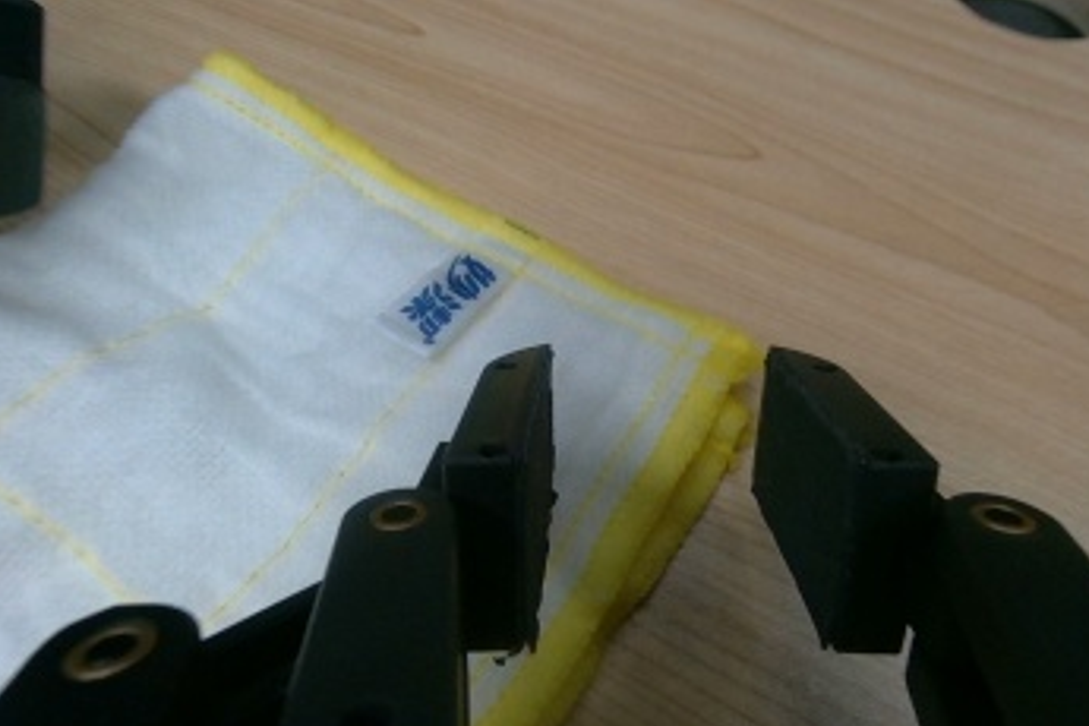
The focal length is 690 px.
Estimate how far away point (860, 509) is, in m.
0.07
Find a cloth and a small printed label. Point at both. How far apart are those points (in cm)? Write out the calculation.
Cloth: at (206, 351), depth ≈ 12.7 cm
Small printed label: at (452, 291), depth ≈ 13.3 cm
Gap in the image plane ≈ 4.6 cm
Depth gap = 13.3 − 12.7 = 0.6 cm
Total distance = √(gap in the image plane² + depth gap²) = √(4.6² + 0.6²) = 4.6 cm
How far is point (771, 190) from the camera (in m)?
0.16
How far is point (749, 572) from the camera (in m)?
0.11
